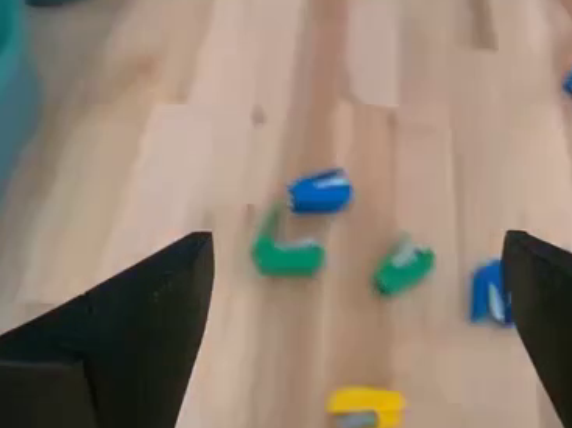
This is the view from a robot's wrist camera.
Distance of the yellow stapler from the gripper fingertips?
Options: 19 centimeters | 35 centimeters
19 centimeters
